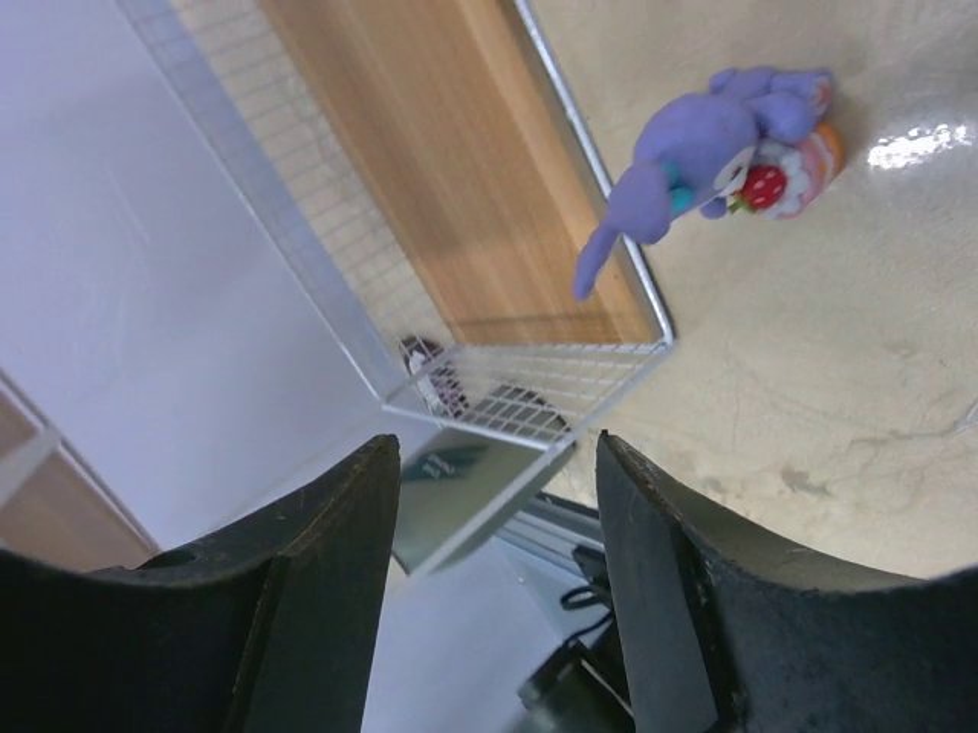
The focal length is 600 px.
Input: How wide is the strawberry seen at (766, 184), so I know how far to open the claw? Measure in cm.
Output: 1.2 cm.
